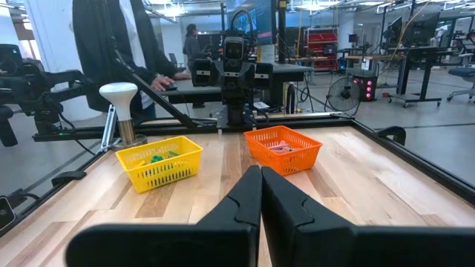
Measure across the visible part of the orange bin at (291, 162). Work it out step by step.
Physical size ≈ 17.5 cm
Edge pixels: (244, 133), (314, 164)
Size in pixels = √((314 − 244)² + (164 − 133)²) = 77 px
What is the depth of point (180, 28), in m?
4.242
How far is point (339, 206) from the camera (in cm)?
38.8
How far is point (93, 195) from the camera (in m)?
0.452
